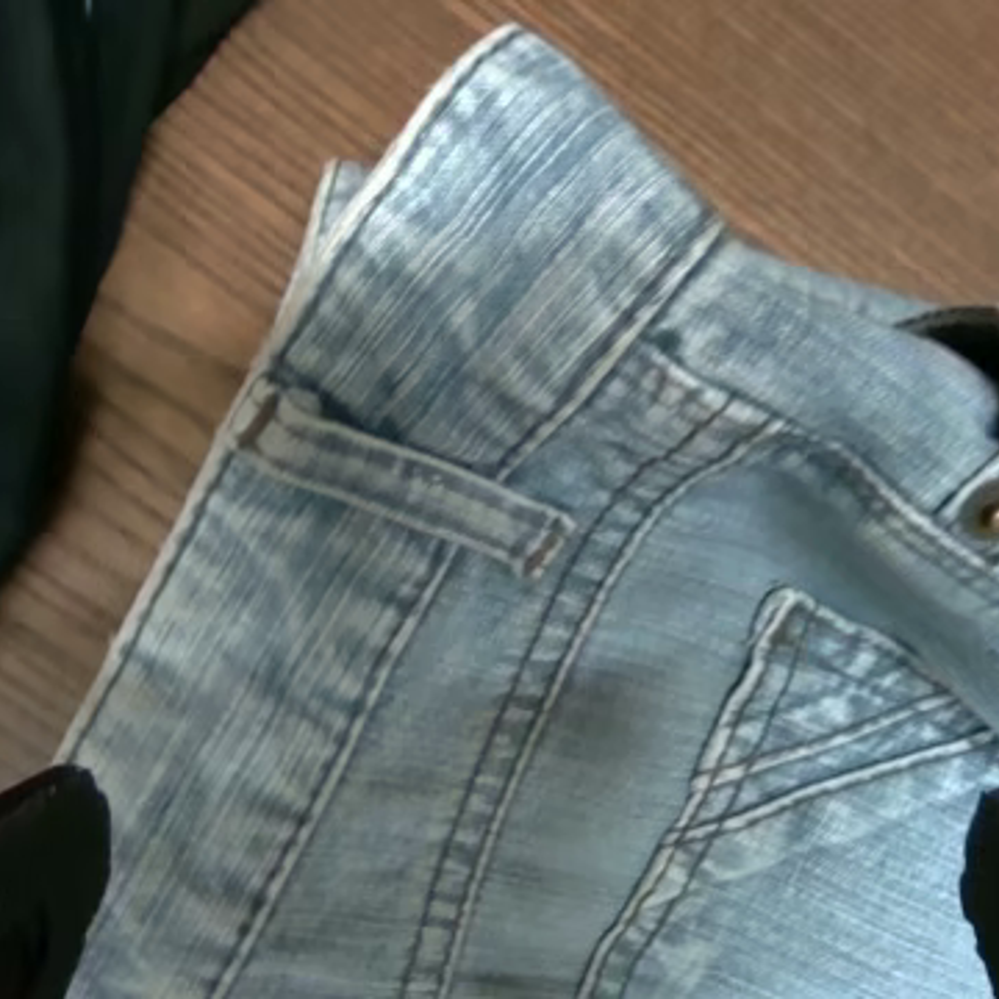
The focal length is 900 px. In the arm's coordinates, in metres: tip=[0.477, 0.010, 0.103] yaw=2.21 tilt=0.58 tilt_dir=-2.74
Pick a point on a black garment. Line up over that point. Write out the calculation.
Black garment: pixel (70, 73)
Spot straight below the gripper: (468, 710)
Offset right in the picture ≈ -0.082 m
Offset up in the picture ≈ 0.124 m
Picture right, in the arm's axes = (cos(yaw), sin(yaw)) = (cos(2.21), sin(2.21)) = (-0.597, 0.803)
Picture up, in the arm's axes = (-sin(yaw), cos(yaw)) = (-0.803, -0.597)
Move = offset right · picture right + offset up · picture up = -0.082 · (-0.597, 0.803) + 0.124 · (-0.803, -0.597) = (-0.051, -0.140) m
Target = tip + move = (0.477, 0.010) + (-0.051, -0.140) = (0.426, -0.130) m
Distance to move = √((-0.051)² + (-0.140)²) = 0.149 m
Lined up to begin with (within 0.02 m)? 0.149 ≥ 0.02, so no
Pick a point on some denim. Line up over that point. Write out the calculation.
Denim: pixel (592, 661)
Spot straight below the gripper: (468, 710)
Offset right in the picture ≈ 0.026 m
Offset up in the picture ≈ 0.010 m
Picture right, in the arm's axes = (cos(yaw), sin(yaw)) = (cos(2.21), sin(2.21)) = (-0.597, 0.803)
Picture up, in the arm's axes = (-sin(yaw), cos(yaw)) = (-0.803, -0.597)
Move = offset right · picture right + offset up · picture up = 0.026 · (-0.597, 0.803) + 0.010 · (-0.803, -0.597) = (-0.024, 0.015) m
Target = tip + move = (0.477, 0.010) + (-0.024, 0.015) = (0.453, 0.025) m
Distance to move = √((-0.024)² + 0.015²) = 0.028 m
Lined up to begin with (within 0.02 m)? 0.028 ≥ 0.02, so no
